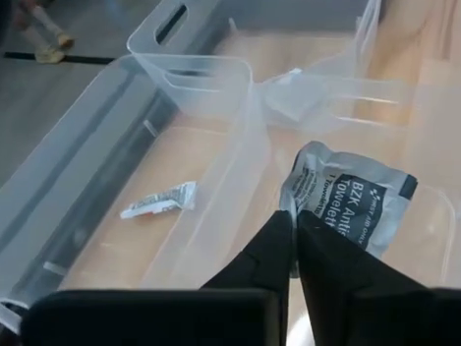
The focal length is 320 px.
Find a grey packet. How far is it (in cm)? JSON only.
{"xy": [340, 185], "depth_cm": 10.8}
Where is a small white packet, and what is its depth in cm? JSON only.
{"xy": [175, 199], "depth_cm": 26.9}
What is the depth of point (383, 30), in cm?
31.9
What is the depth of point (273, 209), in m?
0.241
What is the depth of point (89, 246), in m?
0.267
